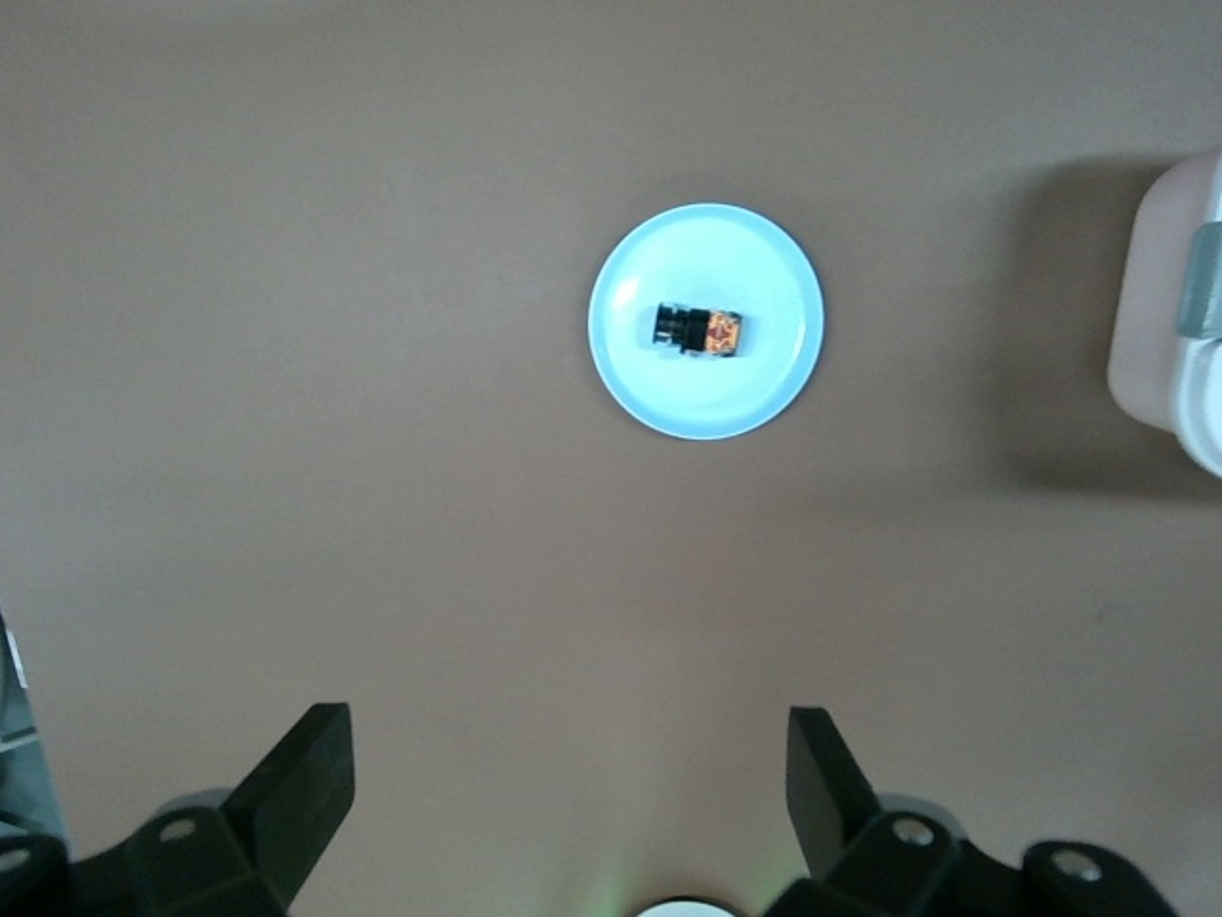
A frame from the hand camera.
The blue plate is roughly 0.187 m across.
